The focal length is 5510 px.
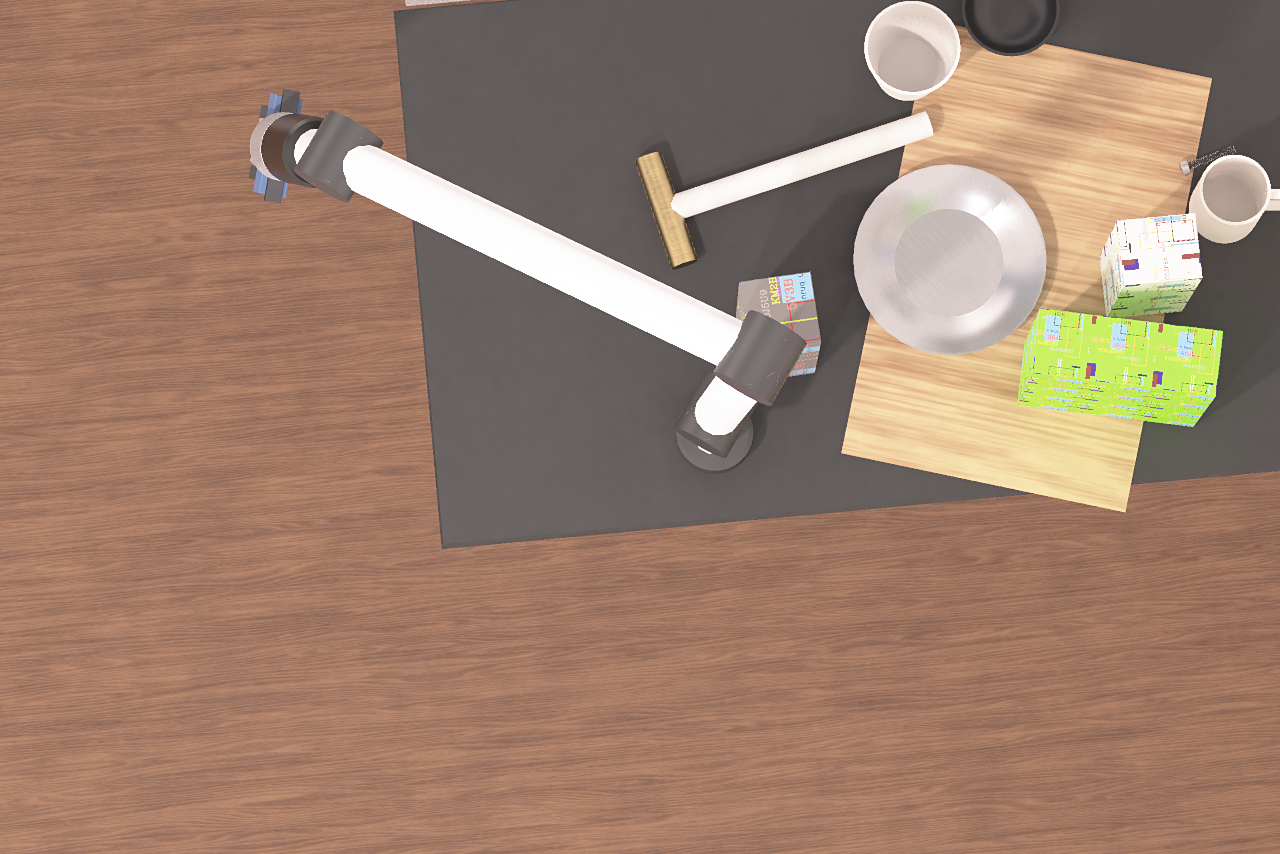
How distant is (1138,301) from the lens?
515.2 centimetres

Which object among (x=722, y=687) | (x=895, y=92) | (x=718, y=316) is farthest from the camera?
(x=722, y=687)

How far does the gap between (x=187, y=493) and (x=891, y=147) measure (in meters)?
1.22

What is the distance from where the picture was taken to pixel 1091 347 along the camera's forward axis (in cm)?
502.4

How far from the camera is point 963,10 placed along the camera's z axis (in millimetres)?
5256

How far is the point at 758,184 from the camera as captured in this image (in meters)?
5.24

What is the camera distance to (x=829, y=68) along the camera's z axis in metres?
5.28

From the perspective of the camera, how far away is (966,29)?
5280mm

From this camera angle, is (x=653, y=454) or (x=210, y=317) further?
(x=210, y=317)

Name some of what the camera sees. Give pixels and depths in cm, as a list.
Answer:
- box (1150, 265): 504.6 cm

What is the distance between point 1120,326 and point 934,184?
30.3 centimetres

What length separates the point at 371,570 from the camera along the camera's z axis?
20.124ft

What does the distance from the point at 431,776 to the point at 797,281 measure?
1.24 m

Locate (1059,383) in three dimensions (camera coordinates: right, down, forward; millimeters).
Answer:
(386, -40, 5063)

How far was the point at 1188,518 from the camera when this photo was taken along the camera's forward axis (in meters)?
6.14

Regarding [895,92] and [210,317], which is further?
[210,317]

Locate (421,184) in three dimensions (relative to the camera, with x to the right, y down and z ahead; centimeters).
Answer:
(-18.8, -20.8, 472.7)

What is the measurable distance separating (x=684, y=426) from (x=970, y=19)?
52.1cm
